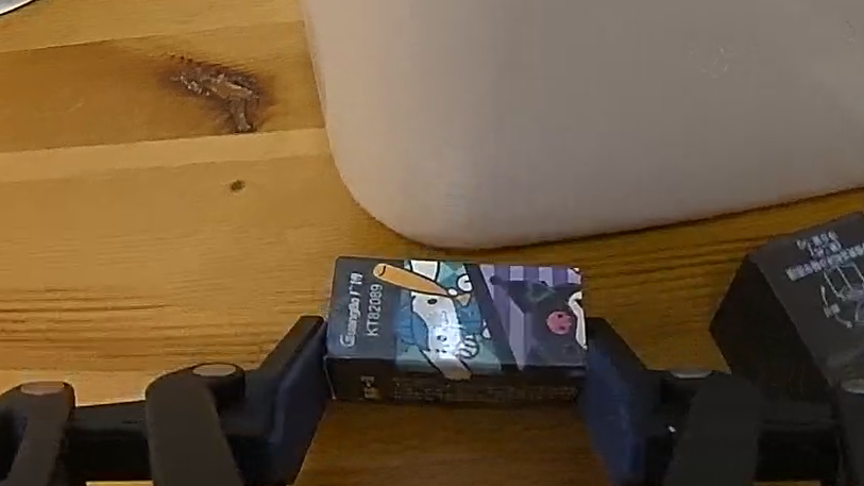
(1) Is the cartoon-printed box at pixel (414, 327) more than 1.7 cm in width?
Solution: Yes.
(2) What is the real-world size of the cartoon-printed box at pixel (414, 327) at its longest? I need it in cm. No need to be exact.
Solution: 5
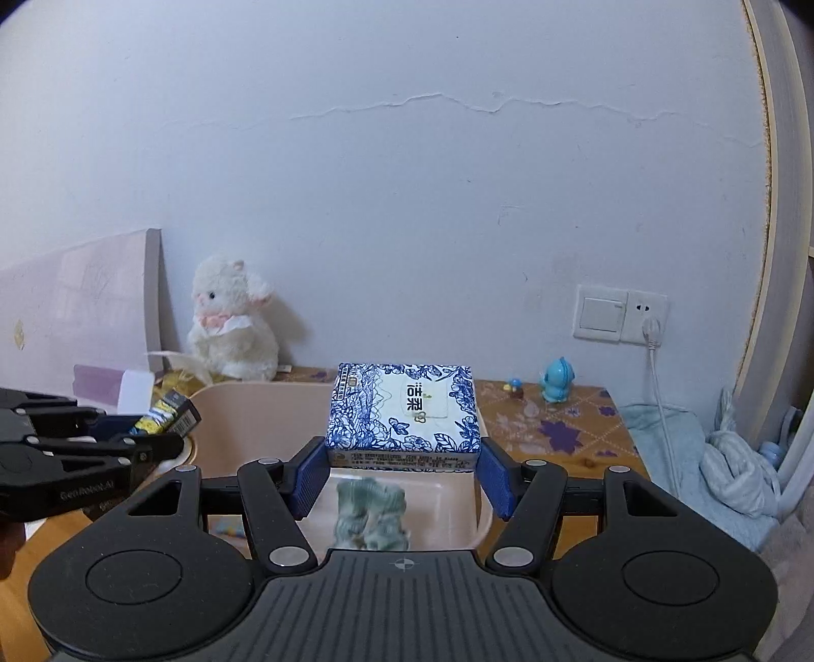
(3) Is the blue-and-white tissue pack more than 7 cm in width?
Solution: No.
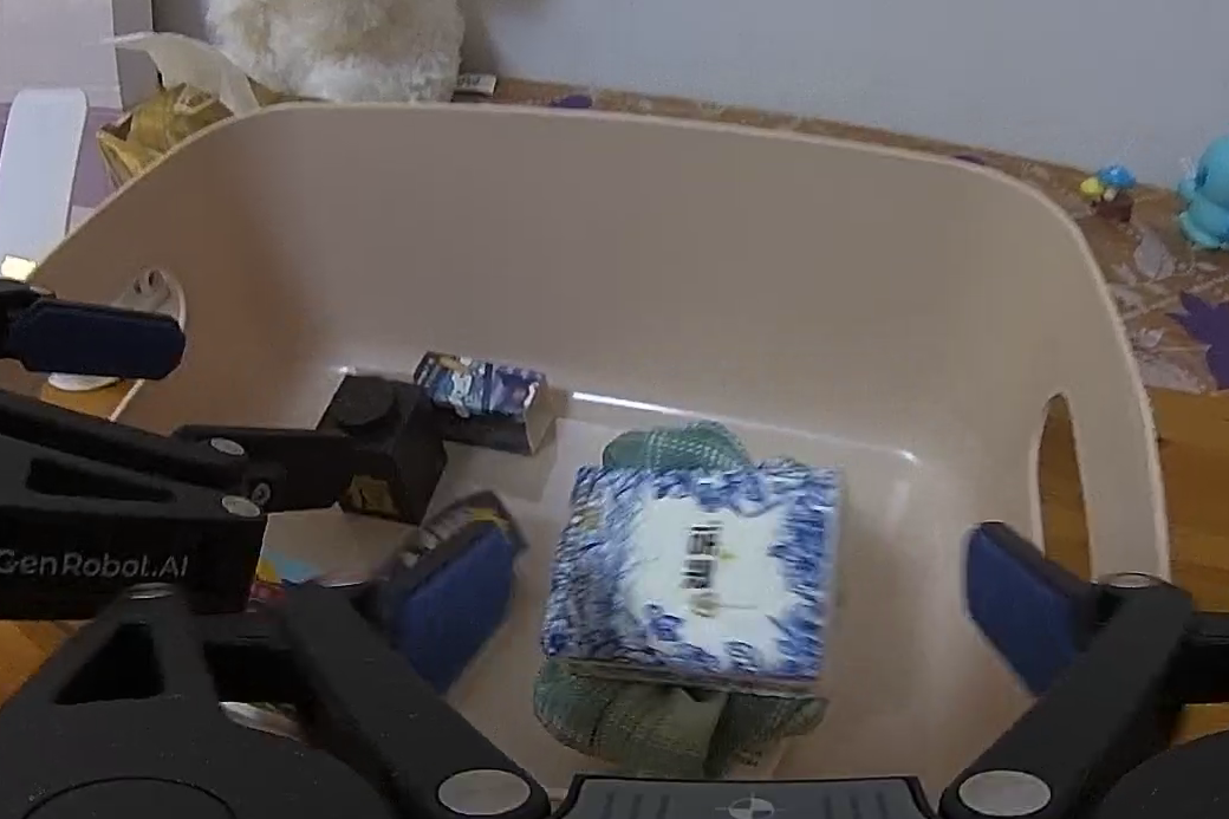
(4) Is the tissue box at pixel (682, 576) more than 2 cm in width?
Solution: Yes.
